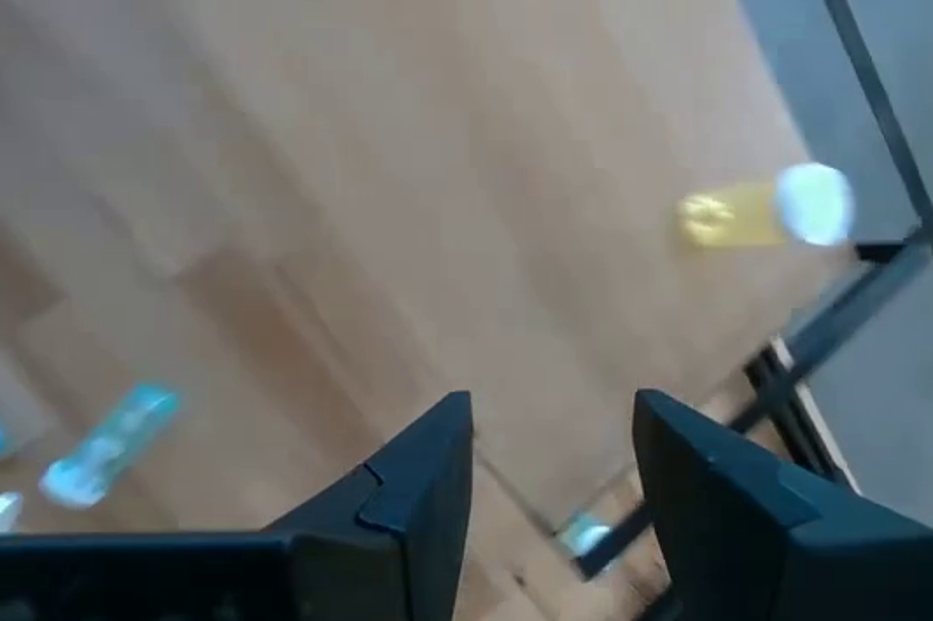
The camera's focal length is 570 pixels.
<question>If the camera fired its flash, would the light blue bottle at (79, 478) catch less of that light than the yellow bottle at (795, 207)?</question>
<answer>yes</answer>
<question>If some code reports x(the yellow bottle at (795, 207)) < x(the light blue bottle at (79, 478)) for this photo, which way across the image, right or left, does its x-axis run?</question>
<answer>left</answer>
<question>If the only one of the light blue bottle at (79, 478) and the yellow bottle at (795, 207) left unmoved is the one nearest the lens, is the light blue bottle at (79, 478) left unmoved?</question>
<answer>no</answer>
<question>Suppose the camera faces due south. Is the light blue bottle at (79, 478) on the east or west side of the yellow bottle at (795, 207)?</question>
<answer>east</answer>
